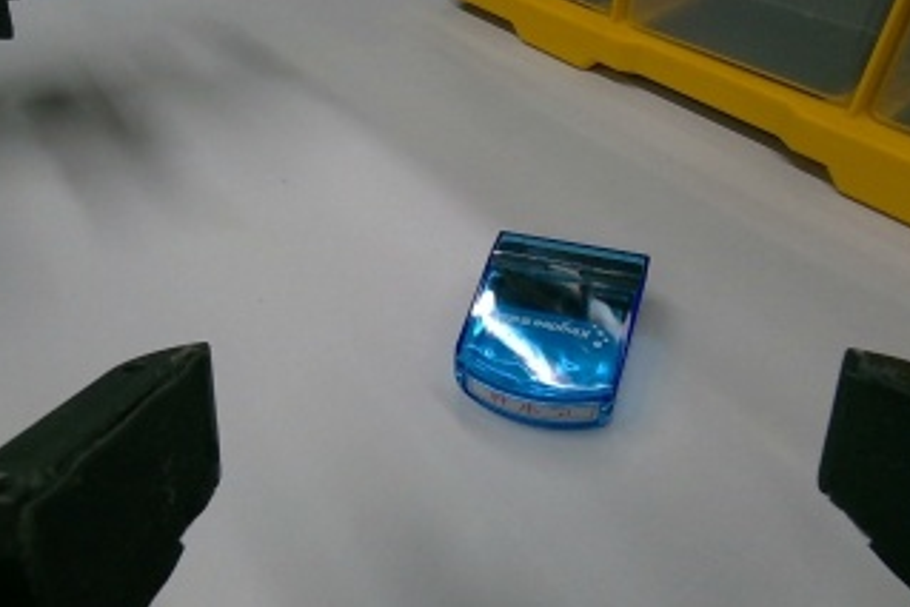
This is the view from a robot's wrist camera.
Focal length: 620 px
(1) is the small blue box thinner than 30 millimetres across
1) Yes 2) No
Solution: 2
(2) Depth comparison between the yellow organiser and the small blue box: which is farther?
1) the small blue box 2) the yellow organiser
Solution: 2
